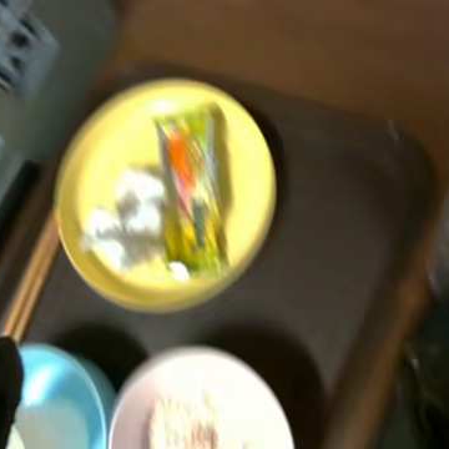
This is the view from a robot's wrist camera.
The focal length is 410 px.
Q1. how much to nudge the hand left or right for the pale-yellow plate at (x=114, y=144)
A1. Left: 0.080 metres

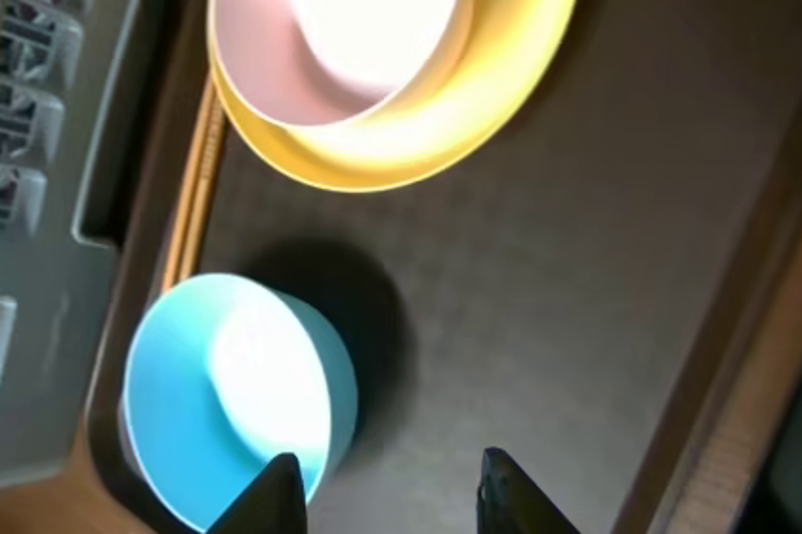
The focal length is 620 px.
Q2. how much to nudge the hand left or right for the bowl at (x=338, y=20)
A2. Left: 0.021 metres

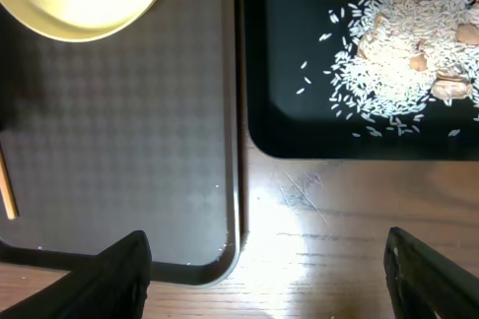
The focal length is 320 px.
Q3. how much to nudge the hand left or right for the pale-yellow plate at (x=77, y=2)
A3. Left: 0.161 metres

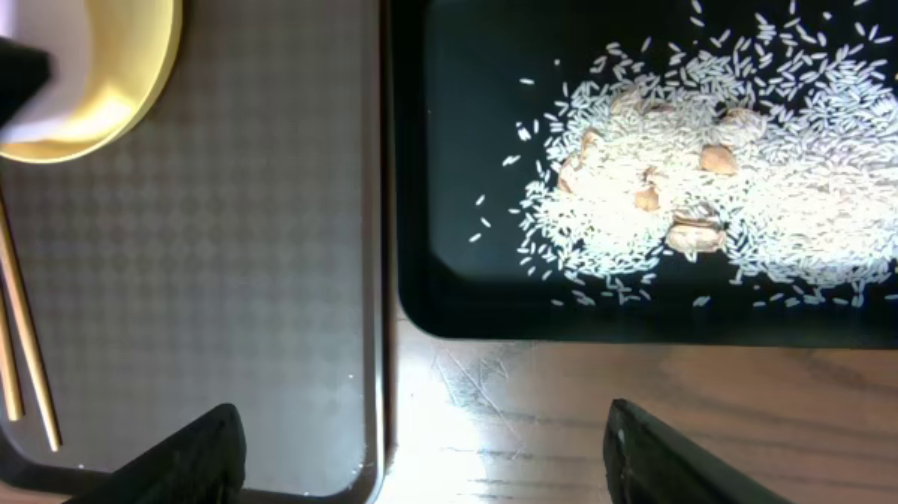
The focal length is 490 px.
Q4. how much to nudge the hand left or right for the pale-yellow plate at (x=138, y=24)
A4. Left: 0.159 metres

